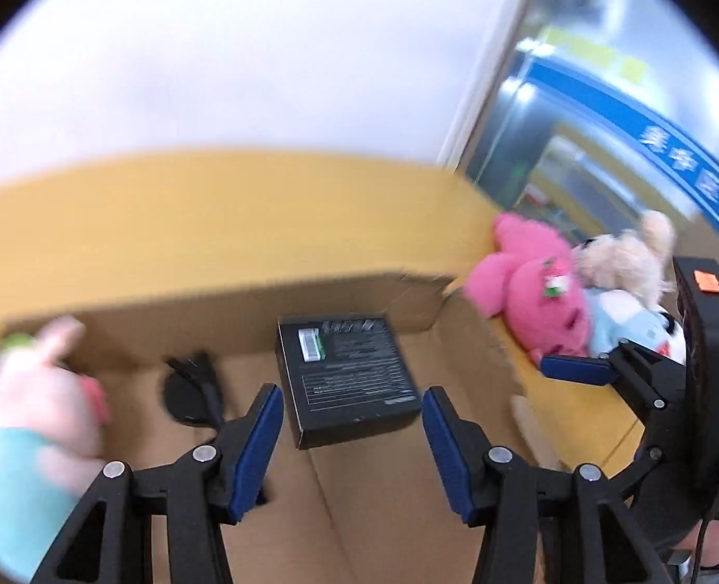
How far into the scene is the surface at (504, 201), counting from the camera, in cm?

The surface at (504, 201) sits about 83.1 centimeters away.

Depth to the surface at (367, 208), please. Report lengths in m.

That's 0.543 meters.

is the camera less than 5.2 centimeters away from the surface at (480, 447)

No.

